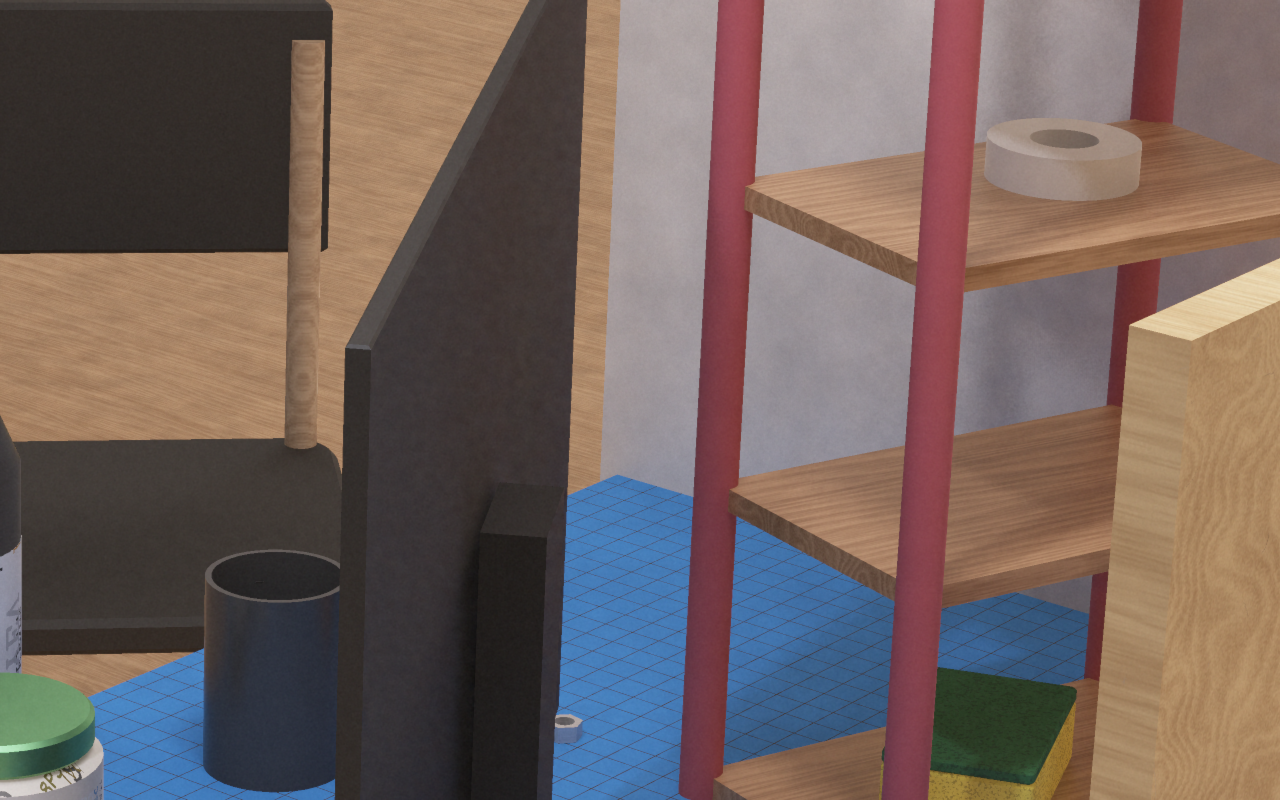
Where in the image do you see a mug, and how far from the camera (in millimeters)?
(271, 670), 2067 millimeters

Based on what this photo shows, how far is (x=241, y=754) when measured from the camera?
2.084 metres

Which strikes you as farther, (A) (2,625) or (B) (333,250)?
(B) (333,250)

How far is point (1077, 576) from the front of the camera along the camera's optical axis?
199.1cm

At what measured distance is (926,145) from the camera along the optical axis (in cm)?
187.0

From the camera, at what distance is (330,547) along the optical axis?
3.598 metres

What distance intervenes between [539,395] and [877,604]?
559 millimetres

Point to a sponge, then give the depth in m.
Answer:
[998, 737], 2.065 m

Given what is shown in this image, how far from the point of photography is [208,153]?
373.1cm

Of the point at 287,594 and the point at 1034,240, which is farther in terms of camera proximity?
the point at 287,594

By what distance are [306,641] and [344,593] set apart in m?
0.711

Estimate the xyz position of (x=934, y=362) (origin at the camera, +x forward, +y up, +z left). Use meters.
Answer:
(1.893, 0.016, -0.126)

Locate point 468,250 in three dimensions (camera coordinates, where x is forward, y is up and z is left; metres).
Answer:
(1.553, 0.052, 0.060)

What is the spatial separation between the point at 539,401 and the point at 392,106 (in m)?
4.805

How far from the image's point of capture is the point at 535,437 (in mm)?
1823

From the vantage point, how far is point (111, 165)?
3721 millimetres

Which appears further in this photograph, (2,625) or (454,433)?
(2,625)

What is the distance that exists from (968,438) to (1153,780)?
34.13 inches

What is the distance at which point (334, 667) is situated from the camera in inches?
82.03
